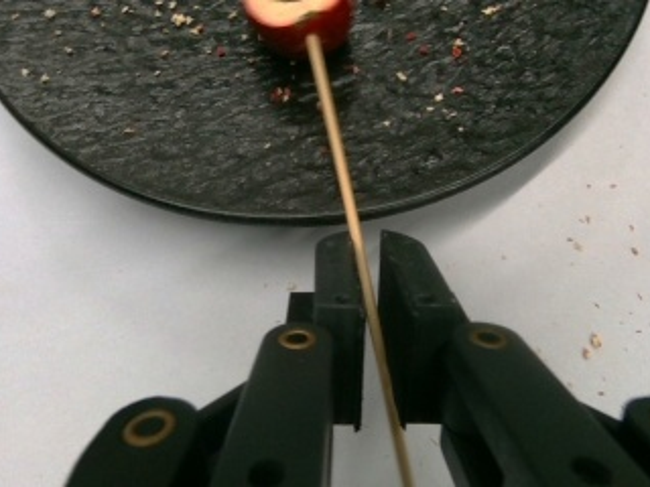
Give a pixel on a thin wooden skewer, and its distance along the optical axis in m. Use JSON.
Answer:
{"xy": [344, 193], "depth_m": 0.110}

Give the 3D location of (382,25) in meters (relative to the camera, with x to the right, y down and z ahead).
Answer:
(0.018, -0.067, 0.135)

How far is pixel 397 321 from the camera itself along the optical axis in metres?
0.080

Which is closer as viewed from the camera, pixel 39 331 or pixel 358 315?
pixel 358 315

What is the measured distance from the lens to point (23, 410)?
0.120m

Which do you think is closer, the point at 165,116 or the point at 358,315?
the point at 358,315

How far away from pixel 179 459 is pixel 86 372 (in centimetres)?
8.9

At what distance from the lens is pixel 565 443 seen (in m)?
0.049

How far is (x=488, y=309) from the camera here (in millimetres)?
125

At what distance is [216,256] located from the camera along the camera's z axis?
0.422ft

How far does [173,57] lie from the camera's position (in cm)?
13.1

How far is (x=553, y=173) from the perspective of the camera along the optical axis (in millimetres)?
133

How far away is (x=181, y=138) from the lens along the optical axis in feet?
0.390

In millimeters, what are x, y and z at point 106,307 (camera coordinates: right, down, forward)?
(-63, 18, 126)

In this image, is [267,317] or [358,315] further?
[267,317]

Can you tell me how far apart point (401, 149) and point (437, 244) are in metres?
0.031

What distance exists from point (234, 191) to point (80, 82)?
0.188 feet

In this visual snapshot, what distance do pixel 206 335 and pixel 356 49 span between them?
3.75 inches
